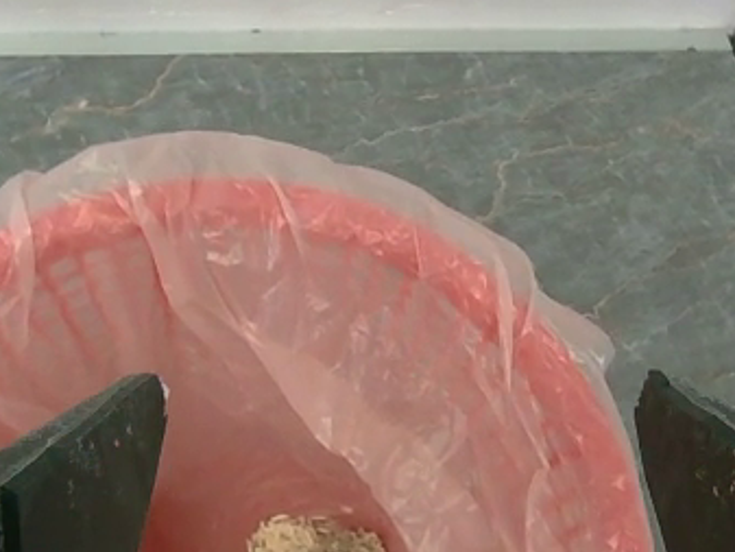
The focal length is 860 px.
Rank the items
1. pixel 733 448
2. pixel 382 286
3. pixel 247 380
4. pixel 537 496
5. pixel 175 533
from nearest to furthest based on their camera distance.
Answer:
pixel 733 448 < pixel 537 496 < pixel 382 286 < pixel 247 380 < pixel 175 533

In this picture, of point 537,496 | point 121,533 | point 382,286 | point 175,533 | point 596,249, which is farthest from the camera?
point 596,249

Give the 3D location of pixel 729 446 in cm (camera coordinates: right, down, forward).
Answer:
(4.7, 2.2, 10.7)

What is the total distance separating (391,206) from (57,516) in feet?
0.645

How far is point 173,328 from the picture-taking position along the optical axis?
0.322 m

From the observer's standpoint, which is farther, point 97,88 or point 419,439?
point 97,88

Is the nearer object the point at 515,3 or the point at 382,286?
the point at 382,286

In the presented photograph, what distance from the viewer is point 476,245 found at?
286mm

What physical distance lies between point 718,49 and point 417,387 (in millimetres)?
501

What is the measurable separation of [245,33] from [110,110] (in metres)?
0.113

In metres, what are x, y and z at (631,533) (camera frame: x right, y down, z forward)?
(0.077, 0.075, 0.244)

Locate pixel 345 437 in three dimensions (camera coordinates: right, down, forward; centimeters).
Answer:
(-0.8, 6.0, 31.9)

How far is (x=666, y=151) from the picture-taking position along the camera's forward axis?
59.8cm

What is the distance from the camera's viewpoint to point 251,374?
339mm

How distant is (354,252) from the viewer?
28.9 cm

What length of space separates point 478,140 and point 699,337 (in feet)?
0.643

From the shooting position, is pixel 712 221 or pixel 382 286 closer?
pixel 382 286

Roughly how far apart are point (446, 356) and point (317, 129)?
0.316 m

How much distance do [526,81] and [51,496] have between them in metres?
0.560

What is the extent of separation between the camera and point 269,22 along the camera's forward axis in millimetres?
622

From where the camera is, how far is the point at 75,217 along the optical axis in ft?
0.916

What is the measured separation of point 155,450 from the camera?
15.0 cm

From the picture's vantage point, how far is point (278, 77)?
599mm
